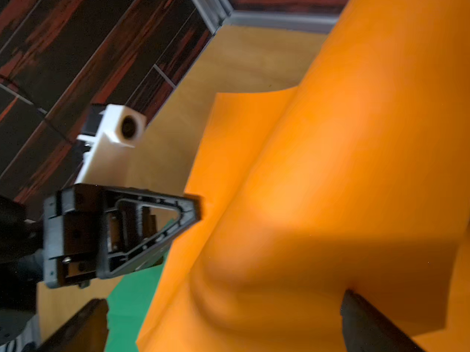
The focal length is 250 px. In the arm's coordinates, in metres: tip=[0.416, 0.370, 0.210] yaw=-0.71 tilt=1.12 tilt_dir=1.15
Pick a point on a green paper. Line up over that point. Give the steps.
Green paper: pixel (131, 296)
Going straight down, the gripper lands at: (326, 331)
Error right in the picture ≈ -0.284 m
Error up in the picture ≈ 0.048 m
Picture right, in the arm's axes = (cos(yaw), sin(yaw)) = (cos(-0.71), sin(-0.71)) = (0.758, -0.652)
Picture up, in the arm's axes = (-sin(yaw), cos(yaw)) = (0.652, 0.758)
Move = error right × picture right + error up × picture up = -0.284 × (0.758, -0.652) + 0.048 × (0.652, 0.758) = (-0.184, 0.222) m
Goal = tip + move = (0.416, 0.370) + (-0.184, 0.222) = (0.232, 0.592) m
Length of the move = √((-0.184)² + 0.222²) = 0.288 m
Lined up before the move (within 0.02 m)? 0.288 ≥ 0.02, so no
